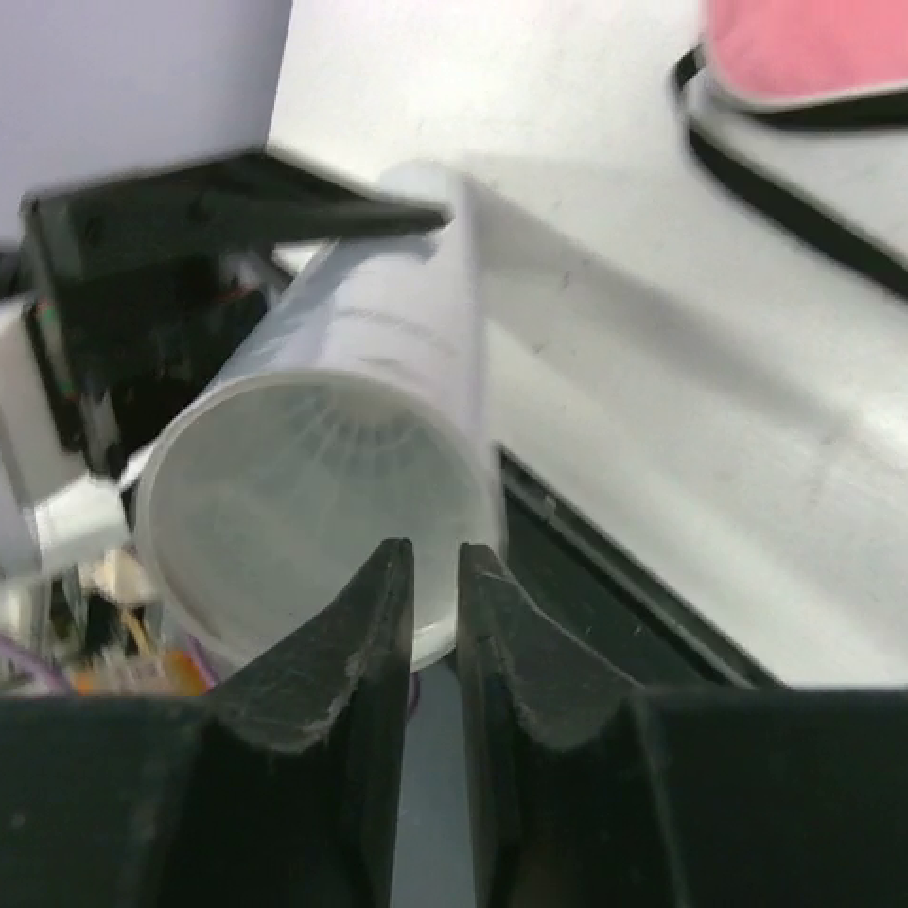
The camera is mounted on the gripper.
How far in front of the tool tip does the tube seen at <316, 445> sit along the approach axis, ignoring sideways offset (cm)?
4.8 cm

